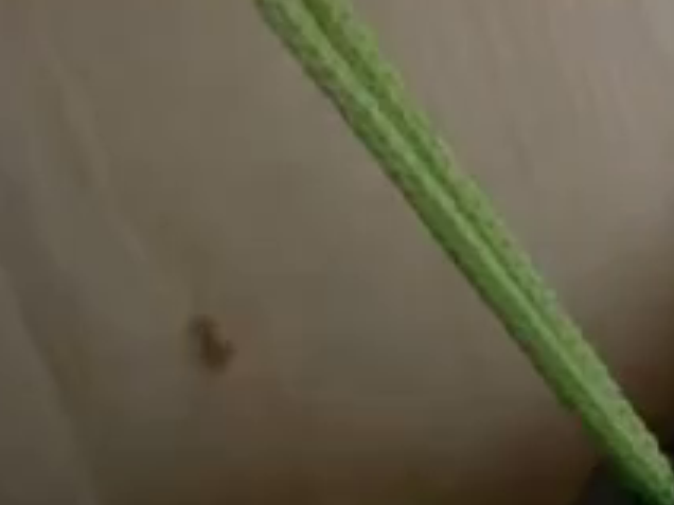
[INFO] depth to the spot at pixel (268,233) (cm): 12.2
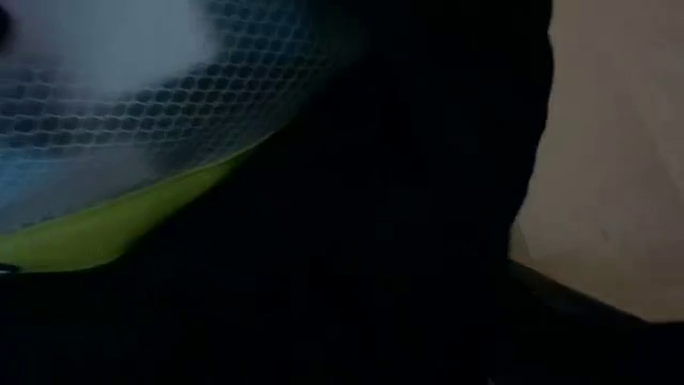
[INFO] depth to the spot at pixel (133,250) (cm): 9.5
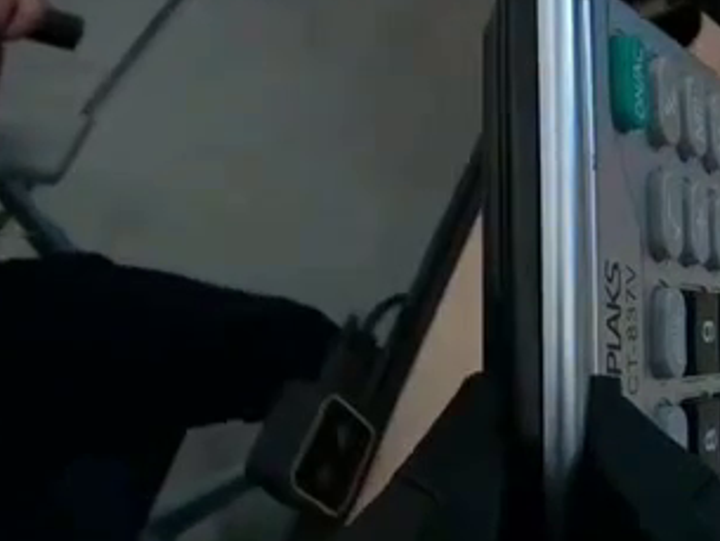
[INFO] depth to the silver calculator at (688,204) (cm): 13.2
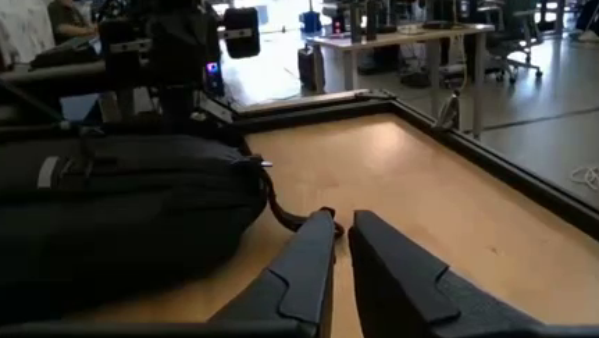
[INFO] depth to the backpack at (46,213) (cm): 33.3
